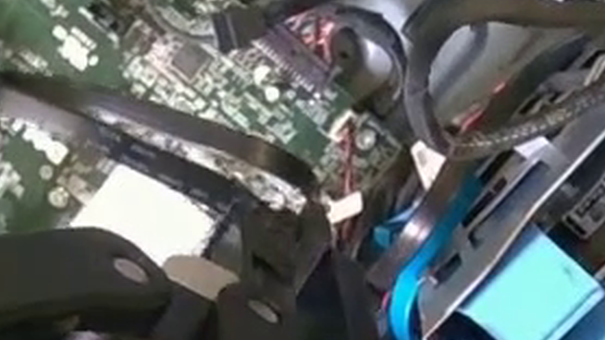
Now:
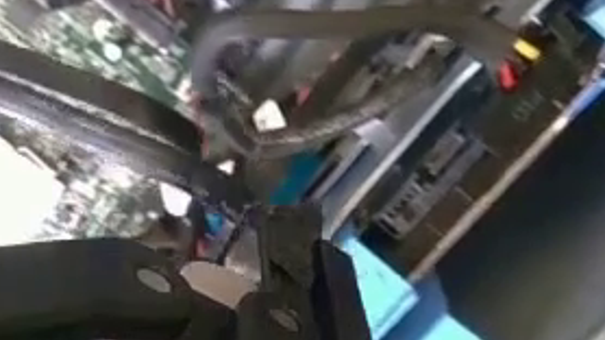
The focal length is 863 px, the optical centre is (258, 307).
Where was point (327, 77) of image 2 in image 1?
[491, 107]
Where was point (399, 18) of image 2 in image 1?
[599, 12]
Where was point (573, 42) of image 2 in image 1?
out of view
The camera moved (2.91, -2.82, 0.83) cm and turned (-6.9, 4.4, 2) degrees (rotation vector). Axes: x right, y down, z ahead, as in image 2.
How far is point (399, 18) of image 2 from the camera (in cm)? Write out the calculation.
Match in image 1: (599, 12)
Lens distortion: small
With the camera's turn undone = (599, 12) rotated by (6.9, -4.4, -2) degrees = (527, -111)
Shift in y = -111 − 18 = -129 px
Pixels from centre = -111 − 307 = -418 px
Depth = (focal length × move down − pixels from centre × move ahead) ÷ shift = (863 × (-2.82) − (-418) × 0.83) ÷ (-129) = (-2433.66 − (-346.94)) ÷ (-129) = -2086.72 ÷ (-129) = 16.2 cm
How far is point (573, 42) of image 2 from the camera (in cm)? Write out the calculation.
Match in image 1: out of view, so can't triangulate
Depth ≈ 17.7 cm
